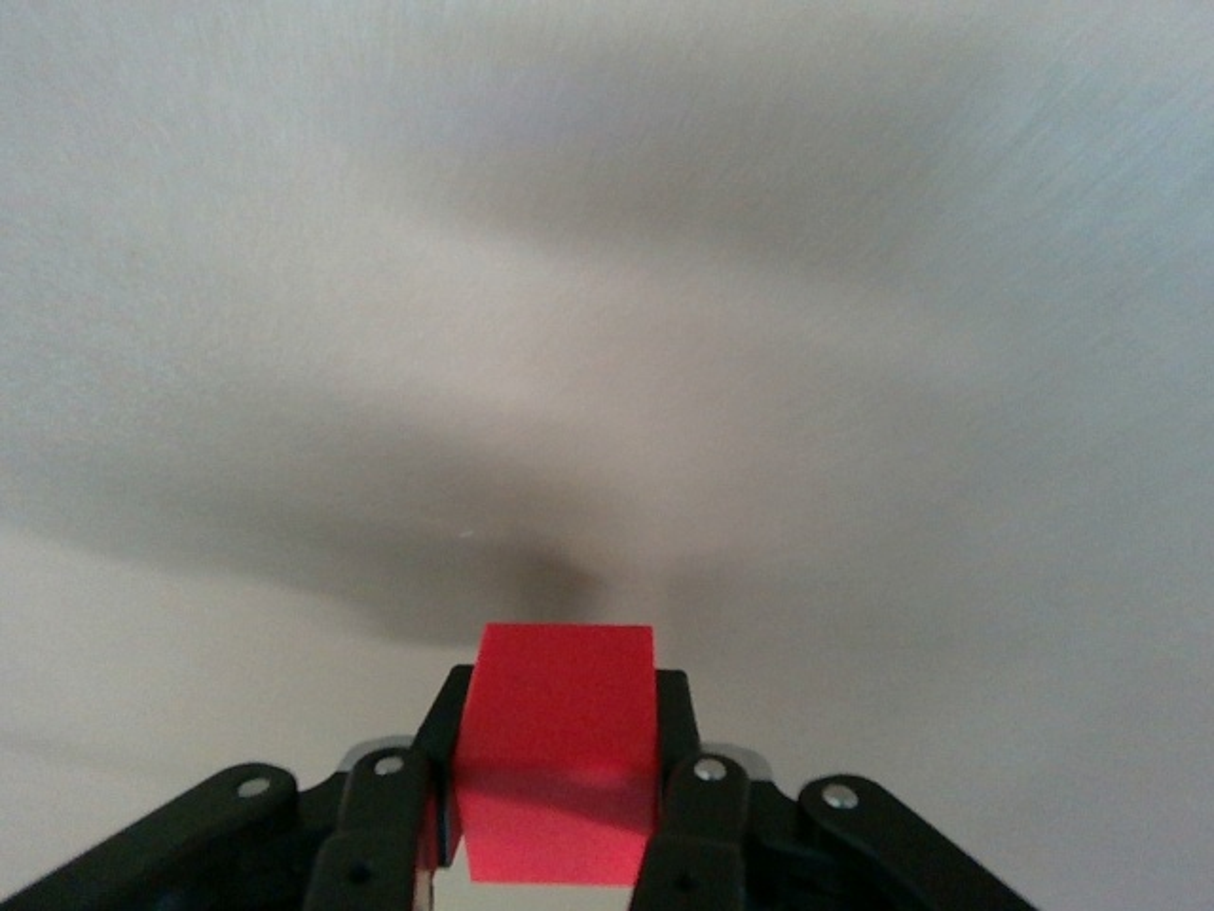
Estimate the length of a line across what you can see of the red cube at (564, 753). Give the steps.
True size ≈ 3.3 cm
Endpoints: (454, 751), (657, 756)
Apparent size = √((657 - 454)² + (756 - 751)²) = 203 px
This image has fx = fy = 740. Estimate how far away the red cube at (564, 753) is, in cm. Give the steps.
Distance = focal length · true size / apparent size = 740 · 3.3 / 203 = 12.0 cm
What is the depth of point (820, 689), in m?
0.185
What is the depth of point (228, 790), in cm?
10.7
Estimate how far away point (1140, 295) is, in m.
0.132
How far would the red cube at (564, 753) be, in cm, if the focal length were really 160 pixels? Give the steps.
Distance = focal length · true size / apparent size = 160 · 3.3 / 203 = 2.6 cm
